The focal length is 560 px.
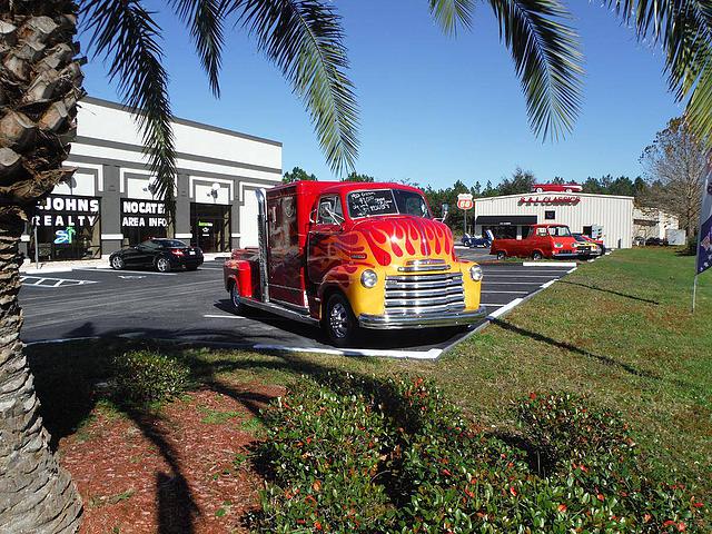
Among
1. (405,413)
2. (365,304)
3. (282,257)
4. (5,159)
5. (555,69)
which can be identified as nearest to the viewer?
(5,159)

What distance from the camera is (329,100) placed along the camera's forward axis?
217 inches

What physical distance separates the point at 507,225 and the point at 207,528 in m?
60.4

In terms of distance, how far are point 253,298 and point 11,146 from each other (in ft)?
27.7

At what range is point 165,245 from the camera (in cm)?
2420

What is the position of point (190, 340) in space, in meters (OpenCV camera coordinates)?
(-2.50, 1.12, 8.46)

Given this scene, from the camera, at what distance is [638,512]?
8.71ft

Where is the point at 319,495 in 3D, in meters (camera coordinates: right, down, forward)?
(-0.18, 1.16, 2.83)

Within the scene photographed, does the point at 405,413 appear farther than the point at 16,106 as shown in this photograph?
Yes

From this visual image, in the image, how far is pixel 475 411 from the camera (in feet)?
17.0

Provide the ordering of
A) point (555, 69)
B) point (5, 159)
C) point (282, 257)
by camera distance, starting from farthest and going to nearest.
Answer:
point (282, 257)
point (555, 69)
point (5, 159)

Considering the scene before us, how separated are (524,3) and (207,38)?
3.82m

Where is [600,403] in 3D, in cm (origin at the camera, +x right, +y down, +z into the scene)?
(237, 132, 543)

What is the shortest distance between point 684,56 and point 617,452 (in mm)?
2486

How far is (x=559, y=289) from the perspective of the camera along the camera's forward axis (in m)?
15.0

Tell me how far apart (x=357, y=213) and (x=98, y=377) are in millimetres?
4389

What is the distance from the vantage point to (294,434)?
135 inches

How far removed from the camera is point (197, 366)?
6547 mm

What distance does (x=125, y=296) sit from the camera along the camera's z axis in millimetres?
15367

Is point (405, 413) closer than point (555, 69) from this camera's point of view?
Yes

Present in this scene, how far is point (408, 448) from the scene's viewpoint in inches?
134

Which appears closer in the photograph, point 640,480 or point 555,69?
point 640,480

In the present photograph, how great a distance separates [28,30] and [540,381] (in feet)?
18.5
